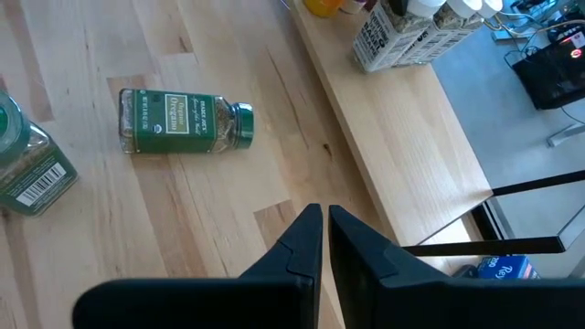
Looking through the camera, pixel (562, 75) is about 228.5cm away.
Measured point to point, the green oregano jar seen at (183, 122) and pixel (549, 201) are 270.3cm apart.
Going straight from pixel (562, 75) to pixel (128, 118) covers 307.4cm.
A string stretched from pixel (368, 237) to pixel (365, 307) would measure 1.8cm.
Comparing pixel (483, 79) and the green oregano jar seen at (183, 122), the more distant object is pixel (483, 79).
